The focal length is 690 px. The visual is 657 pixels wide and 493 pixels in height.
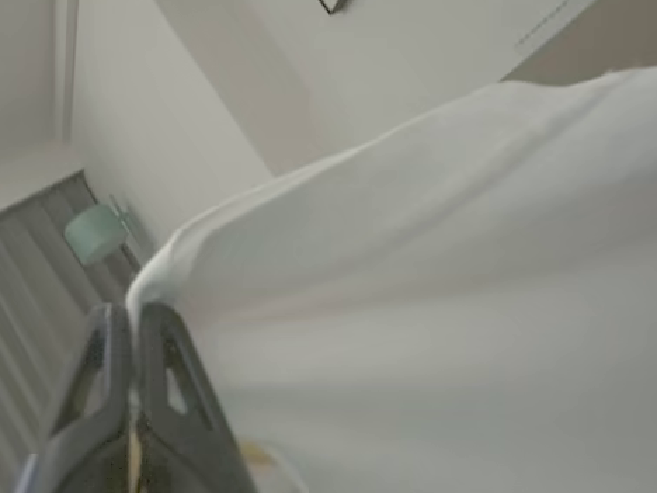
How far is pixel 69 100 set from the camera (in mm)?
3301

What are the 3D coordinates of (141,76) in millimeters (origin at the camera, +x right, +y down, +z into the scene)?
(-672, -629, 2454)

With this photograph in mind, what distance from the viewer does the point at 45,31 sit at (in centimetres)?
282.2

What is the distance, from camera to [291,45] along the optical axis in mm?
2182

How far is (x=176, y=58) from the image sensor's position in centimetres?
217.3

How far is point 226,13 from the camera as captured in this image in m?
2.186

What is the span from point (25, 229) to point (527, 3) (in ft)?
9.479

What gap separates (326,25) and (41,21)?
1424 mm

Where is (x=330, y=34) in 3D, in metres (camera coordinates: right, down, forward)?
(-0.001, -0.595, 2.017)

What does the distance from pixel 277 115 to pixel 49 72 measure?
1.591 meters

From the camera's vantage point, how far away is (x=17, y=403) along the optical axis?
327.1 cm

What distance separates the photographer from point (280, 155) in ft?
6.872

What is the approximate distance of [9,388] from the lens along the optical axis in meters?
3.280

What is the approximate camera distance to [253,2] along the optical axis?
7.268 feet

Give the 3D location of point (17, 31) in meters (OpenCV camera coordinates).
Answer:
(-1.279, -0.920, 2.689)
